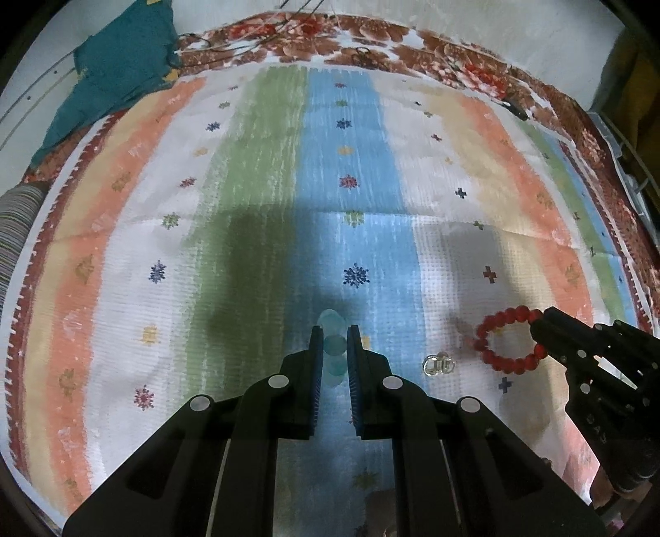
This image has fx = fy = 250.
Between pixel (196, 153) and pixel (361, 255), what's the distance in cm? A rough figure will do. Leave out the unit. 25
How much distance separates the camera from pixel (343, 204) in cm? A rough figure will do. Leave out the unit. 25
At what distance from the camera does pixel (489, 222) appear in cm? A rough figure will do. Leave out the unit. 26
For this image, determine the depth of pixel (408, 401). (in cm) A rough figure will do. Leave out the unit. 7
How far would I have to move to get from pixel (408, 401) to pixel (293, 394) in a straight line in cm? A rough figure will do. Leave out the unit. 4
